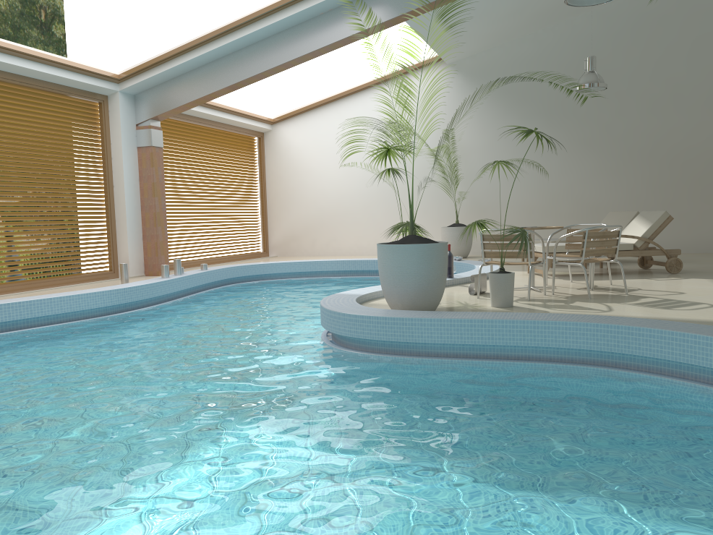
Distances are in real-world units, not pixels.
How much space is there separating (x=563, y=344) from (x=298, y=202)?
11.2 m

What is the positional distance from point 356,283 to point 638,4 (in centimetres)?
784

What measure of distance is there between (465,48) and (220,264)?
22.0 ft

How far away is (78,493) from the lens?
2.77 m

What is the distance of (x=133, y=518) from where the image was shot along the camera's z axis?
99.1 inches

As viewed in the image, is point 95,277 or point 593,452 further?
point 95,277

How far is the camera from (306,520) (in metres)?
2.45

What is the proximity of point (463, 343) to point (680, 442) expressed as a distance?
6.75ft

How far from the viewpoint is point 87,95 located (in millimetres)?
10127

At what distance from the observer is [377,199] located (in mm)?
14698

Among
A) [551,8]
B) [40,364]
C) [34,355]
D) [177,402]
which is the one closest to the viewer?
[177,402]

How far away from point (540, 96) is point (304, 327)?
29.0ft

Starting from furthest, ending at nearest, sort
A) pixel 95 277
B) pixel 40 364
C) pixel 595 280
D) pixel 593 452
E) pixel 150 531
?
pixel 95 277 → pixel 595 280 → pixel 40 364 → pixel 593 452 → pixel 150 531

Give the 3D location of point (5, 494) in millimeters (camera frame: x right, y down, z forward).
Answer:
(-1524, 984, 2783)

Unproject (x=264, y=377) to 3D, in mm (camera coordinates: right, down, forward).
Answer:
(-679, 808, 4724)

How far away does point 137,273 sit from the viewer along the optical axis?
1087 centimetres

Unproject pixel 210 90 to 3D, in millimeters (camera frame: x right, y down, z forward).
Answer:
(-2336, -2834, 10310)

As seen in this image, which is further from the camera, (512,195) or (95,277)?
(512,195)

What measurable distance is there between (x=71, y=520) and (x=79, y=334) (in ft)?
15.5

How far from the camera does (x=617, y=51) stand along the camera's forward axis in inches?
501

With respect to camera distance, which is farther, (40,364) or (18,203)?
(18,203)

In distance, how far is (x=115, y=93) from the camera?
1049 cm

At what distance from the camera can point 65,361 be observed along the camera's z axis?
547 centimetres
